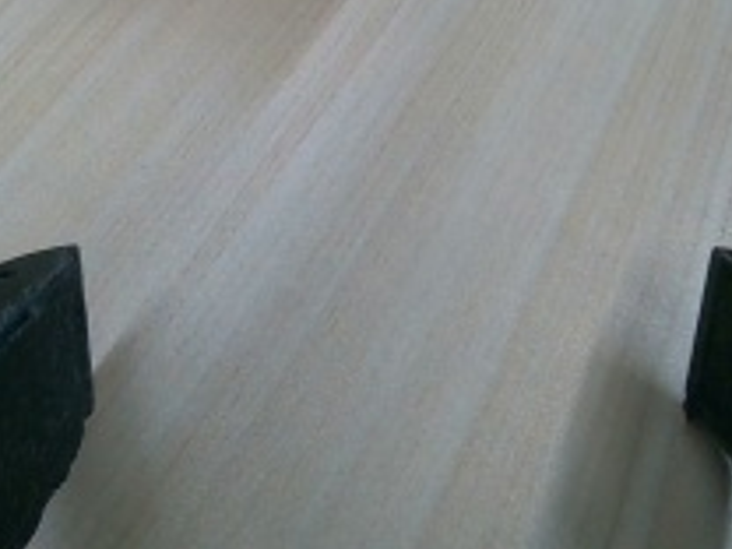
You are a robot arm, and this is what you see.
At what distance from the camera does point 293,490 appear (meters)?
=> 0.098 m or so.
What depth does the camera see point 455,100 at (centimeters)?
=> Approximately 12.6 cm.
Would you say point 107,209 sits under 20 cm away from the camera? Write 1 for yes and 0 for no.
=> 1
